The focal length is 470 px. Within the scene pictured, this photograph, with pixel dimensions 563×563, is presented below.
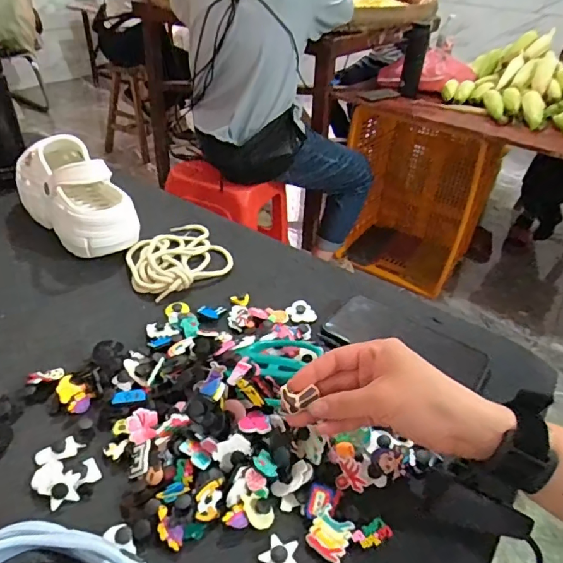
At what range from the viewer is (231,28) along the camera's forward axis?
1181 mm

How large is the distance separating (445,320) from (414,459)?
0.193m

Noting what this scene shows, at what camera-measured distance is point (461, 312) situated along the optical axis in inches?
69.92

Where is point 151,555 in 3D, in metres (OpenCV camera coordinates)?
(-0.090, 0.190, 0.324)

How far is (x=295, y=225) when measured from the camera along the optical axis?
2.446 metres

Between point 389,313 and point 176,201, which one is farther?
point 176,201

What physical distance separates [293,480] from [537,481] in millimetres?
168

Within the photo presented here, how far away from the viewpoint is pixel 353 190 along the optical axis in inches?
65.51

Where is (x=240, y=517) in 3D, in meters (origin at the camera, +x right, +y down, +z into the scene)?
(-0.029, 0.171, 0.339)

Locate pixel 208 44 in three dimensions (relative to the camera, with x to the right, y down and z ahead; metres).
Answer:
(-0.193, -0.628, 1.242)

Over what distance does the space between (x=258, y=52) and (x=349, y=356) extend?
107.3 cm

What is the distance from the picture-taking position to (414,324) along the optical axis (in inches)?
20.66

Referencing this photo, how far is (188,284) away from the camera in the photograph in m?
0.548

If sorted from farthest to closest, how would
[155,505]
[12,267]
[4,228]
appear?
[4,228]
[12,267]
[155,505]

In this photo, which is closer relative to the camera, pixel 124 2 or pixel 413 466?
pixel 413 466

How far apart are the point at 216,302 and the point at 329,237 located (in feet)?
4.228

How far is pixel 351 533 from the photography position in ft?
1.097

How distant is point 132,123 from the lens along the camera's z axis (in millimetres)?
2679

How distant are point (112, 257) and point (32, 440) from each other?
0.258 meters

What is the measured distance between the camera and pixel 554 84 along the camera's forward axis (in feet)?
5.377

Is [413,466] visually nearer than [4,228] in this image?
Yes

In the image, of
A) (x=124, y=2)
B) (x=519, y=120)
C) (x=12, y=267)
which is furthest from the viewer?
(x=124, y=2)

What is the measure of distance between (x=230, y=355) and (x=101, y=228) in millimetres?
258
